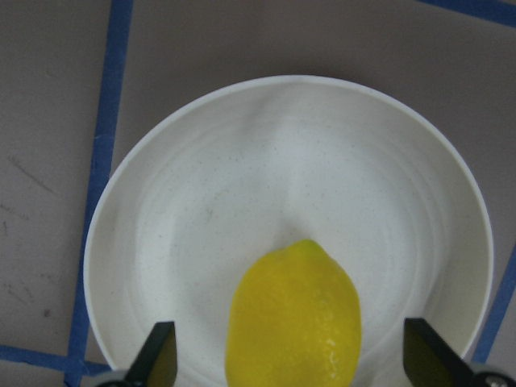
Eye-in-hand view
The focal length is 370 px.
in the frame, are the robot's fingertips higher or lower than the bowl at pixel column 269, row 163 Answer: The robot's fingertips are lower in the frame.
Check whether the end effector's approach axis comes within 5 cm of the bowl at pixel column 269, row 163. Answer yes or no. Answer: No.
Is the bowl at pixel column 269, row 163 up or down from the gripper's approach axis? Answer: It's up in the gripper's frame.
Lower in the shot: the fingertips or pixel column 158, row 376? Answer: In the shot, pixel column 158, row 376 appears lower than the fingertips.
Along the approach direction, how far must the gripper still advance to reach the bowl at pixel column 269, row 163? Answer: Something like 34 mm.
